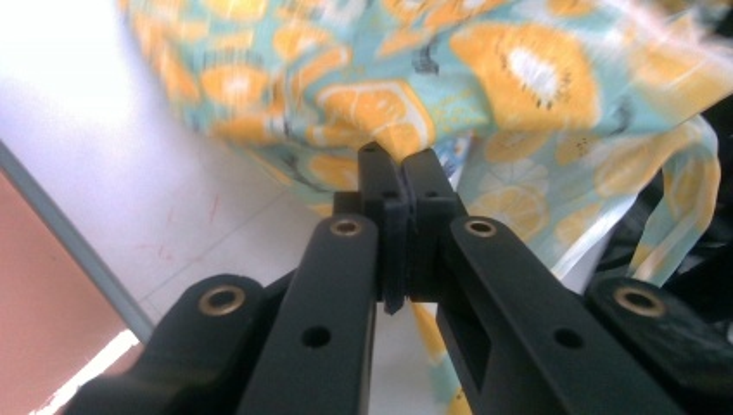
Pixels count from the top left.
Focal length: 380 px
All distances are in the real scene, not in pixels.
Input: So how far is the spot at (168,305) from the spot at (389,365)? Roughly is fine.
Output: 0.12 m
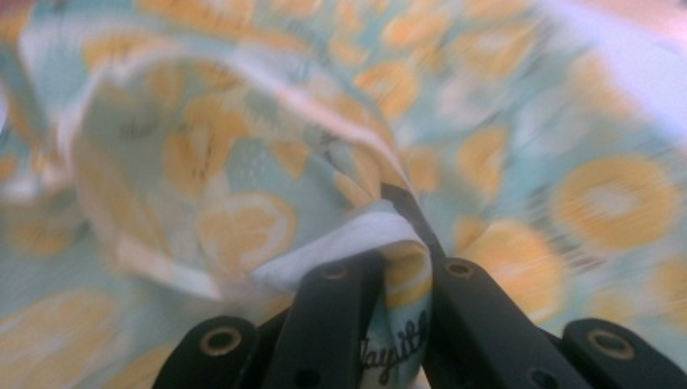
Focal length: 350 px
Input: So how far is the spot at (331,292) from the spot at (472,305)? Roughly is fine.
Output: 0.03 m
